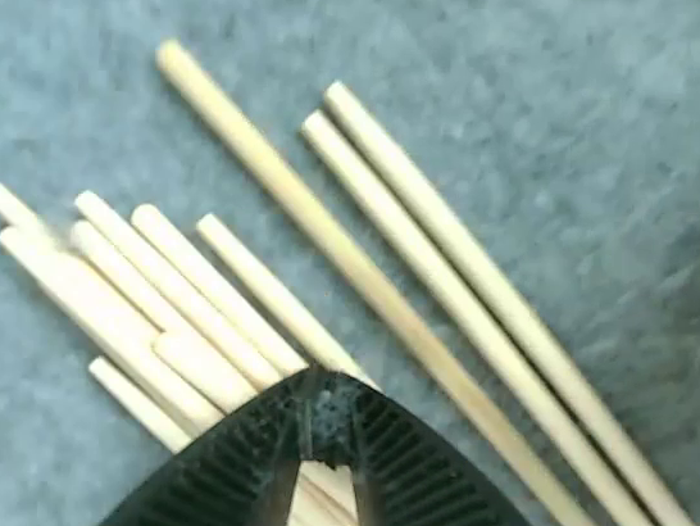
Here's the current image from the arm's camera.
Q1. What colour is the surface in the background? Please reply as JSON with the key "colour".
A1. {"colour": "blue-grey"}

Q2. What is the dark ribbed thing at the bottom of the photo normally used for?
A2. Gripping and picking up objects

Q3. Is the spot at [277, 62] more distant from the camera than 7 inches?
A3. No.

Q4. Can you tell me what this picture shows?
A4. A dark ribbed gripper is positioned over a group of thin, pale wooden sticks lying on a mottled blue-grey surface.

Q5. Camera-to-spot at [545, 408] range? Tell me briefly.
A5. Estimated at 4.5 inches.

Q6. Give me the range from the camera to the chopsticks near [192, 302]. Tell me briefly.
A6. Roughly 4.5 inches from the viewpoint.

